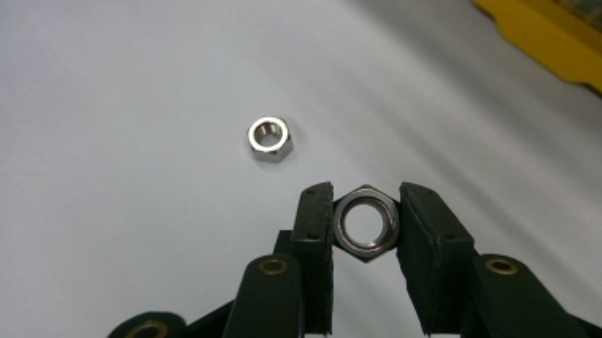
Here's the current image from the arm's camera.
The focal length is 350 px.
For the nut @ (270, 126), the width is 2.2 cm.
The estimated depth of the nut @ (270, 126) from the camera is 18.2 cm.
